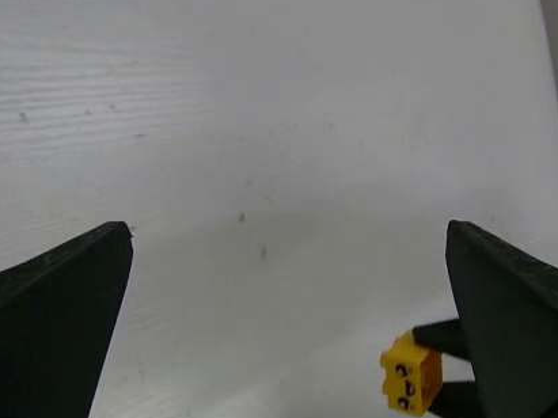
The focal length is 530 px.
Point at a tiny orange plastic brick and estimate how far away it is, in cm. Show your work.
Location: (414, 367)
Edges: (382, 357), (435, 395)
Span in the image = √((435 − 382)² + (395 − 357)²) = 65 px
Actual span ≈ 3.5 cm
Depth = focal length × actual span / span in the image = 530 × 3.5 / 65 = 28.5 cm
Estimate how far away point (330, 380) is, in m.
0.355
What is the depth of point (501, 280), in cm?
10.8
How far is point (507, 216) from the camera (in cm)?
56.8
